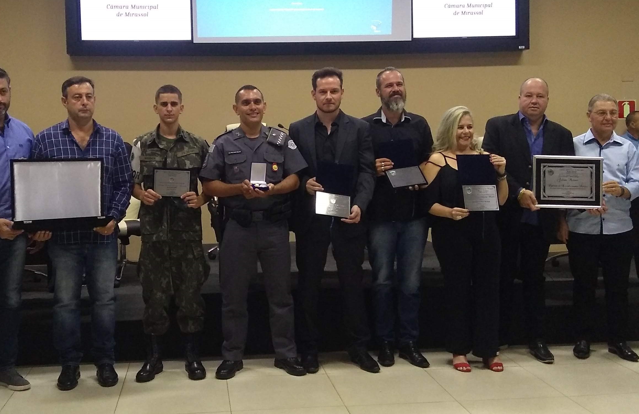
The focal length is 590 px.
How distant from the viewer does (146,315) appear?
316cm

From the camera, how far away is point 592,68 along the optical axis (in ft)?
19.3

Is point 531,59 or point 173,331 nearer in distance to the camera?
point 173,331

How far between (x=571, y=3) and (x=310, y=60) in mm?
2567

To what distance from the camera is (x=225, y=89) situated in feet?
17.5

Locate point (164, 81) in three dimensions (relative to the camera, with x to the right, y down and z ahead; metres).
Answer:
(-1.40, -1.12, 5.22)

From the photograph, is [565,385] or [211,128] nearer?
[565,385]

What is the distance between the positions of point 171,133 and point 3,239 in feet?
3.35

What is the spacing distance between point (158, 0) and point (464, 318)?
11.8 ft

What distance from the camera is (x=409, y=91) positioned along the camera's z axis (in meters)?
5.59

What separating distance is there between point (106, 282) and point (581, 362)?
107 inches

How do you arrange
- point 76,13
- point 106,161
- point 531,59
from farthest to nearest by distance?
point 531,59, point 76,13, point 106,161

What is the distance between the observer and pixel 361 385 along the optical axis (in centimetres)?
312

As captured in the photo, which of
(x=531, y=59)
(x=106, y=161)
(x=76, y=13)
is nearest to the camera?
(x=106, y=161)

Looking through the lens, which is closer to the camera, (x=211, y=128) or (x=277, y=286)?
(x=277, y=286)

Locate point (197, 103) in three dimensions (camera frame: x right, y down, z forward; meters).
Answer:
(-1.11, -0.94, 5.30)

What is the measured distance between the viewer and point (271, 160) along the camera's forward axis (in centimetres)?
319

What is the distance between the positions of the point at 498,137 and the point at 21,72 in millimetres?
4050

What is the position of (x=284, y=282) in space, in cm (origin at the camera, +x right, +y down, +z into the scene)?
(-19, 42, 329)

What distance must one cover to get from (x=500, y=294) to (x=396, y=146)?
1.11 meters

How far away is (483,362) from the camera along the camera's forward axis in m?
3.47

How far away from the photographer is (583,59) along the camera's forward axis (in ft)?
19.3

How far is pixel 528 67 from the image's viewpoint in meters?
5.76
